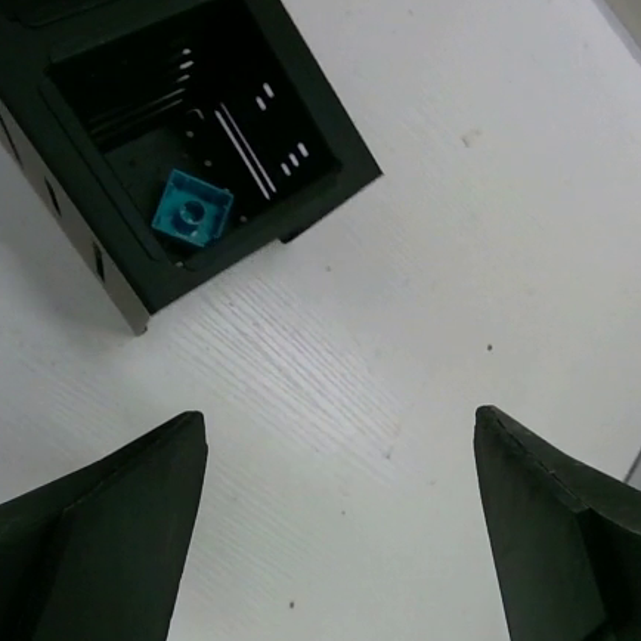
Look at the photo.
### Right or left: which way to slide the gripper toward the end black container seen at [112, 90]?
Left

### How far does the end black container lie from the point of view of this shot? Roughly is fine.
Approximately 23 cm

